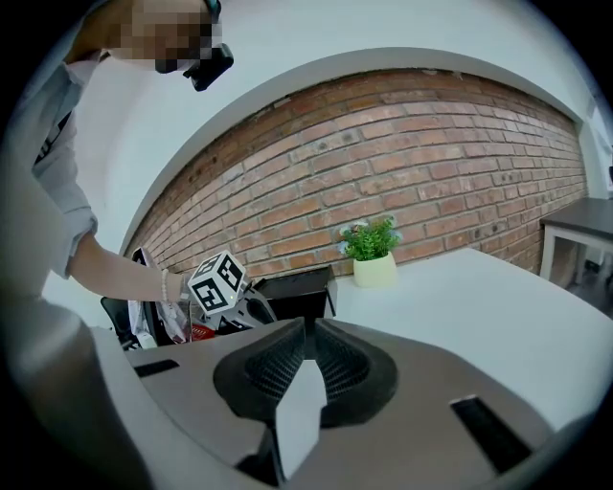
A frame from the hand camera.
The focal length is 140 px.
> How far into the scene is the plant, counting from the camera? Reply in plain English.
From where the picture was taken, the plant is about 38.8 cm away.
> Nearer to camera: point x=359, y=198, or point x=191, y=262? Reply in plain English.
Measured from the camera, the closer of point x=359, y=198 and point x=191, y=262 is point x=359, y=198.
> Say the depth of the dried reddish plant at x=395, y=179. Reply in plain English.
I can't see the dried reddish plant here.
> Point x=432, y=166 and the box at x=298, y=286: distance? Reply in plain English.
The direct distance between point x=432, y=166 and the box at x=298, y=286 works out to 59.3 cm.
